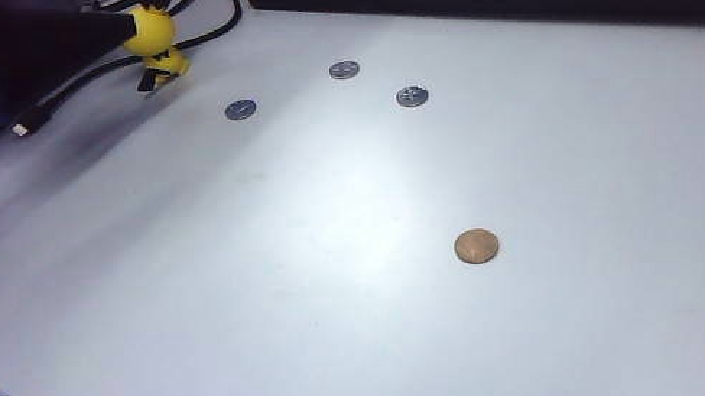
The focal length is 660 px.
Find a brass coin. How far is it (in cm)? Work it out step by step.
Location: (476, 247)
Endpoints: (452, 247), (499, 247)
Apparent size = 499 - 452 = 47 px
Physical size ≈ 2.1 cm
Depth = focal length · physical size / apparent size = 660 · 2.1 / 47 = 29.5 cm
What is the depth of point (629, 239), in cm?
28.8
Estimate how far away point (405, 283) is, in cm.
28.9
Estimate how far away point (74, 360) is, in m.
0.287
